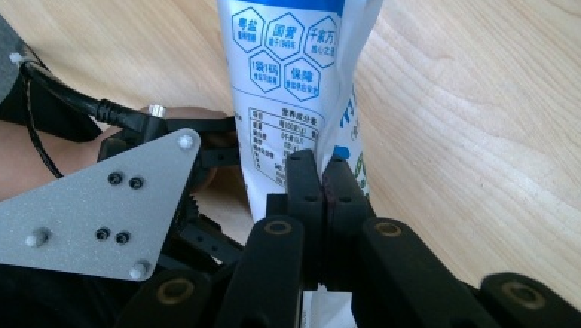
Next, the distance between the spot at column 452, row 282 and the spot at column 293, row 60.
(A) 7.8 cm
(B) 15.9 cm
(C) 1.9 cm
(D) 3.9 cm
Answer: A
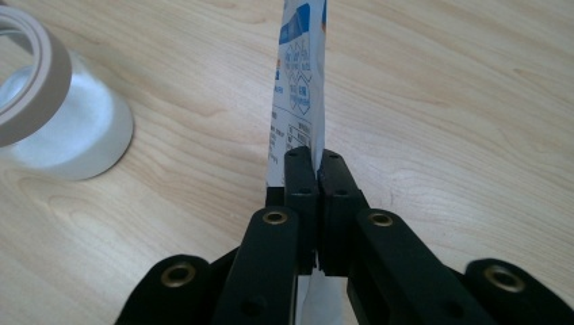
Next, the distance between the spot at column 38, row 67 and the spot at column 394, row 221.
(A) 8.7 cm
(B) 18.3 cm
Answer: B
